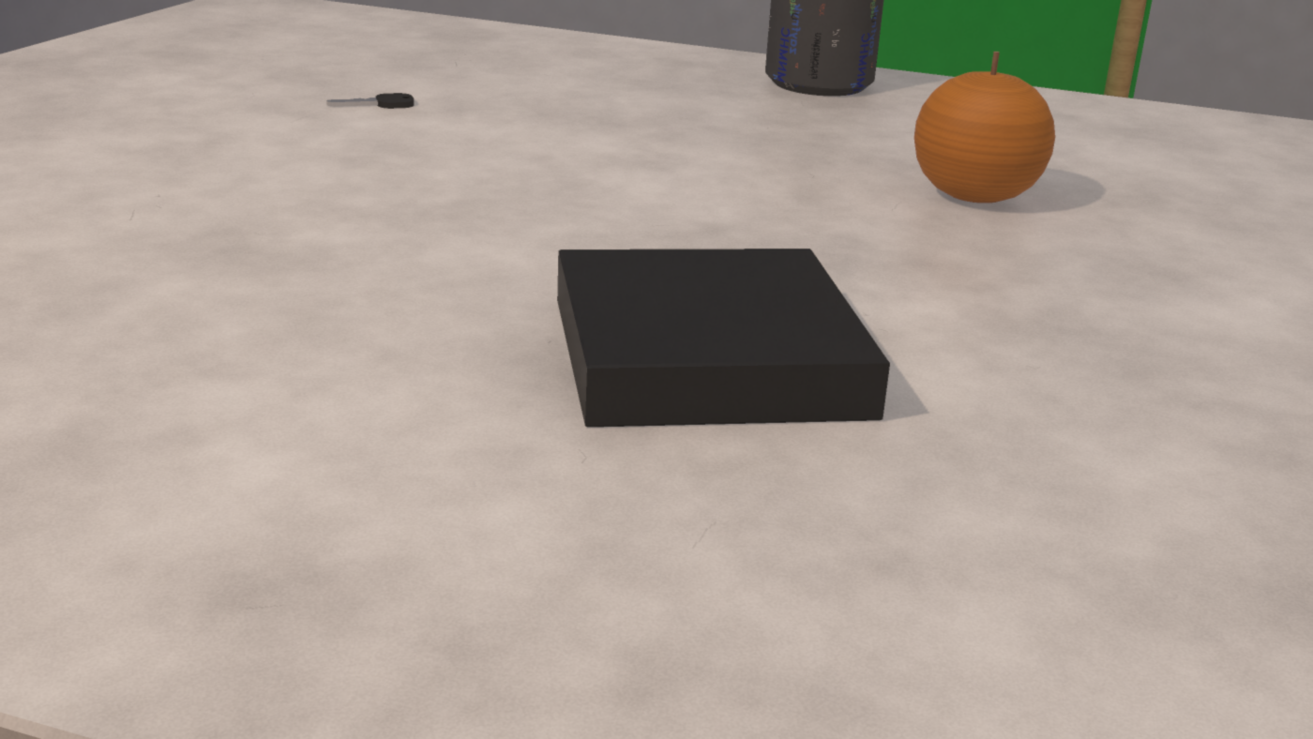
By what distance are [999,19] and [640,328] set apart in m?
1.360

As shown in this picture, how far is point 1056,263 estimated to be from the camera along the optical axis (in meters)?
0.596

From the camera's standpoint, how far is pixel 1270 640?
1.167ft

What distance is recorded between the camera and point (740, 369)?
439mm

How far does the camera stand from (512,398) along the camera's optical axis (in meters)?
0.457

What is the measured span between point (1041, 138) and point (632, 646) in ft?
1.255

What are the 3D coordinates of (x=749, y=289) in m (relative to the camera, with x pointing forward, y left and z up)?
(0.495, -0.032, 0.028)

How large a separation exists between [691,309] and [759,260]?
0.056m

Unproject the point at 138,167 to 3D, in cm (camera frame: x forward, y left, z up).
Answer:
(65.0, 23.4, 9.1)

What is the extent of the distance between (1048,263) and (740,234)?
5.05 inches

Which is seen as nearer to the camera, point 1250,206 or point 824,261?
point 824,261

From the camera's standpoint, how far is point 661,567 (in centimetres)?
37.2

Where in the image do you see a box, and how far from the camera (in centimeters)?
(715, 339), 45.4 centimeters

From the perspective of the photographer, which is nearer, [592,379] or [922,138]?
[592,379]

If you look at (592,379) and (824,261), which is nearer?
(592,379)

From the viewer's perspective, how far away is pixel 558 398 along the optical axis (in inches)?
18.05

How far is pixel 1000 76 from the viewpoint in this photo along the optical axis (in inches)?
25.37

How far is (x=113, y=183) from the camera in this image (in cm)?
62.8
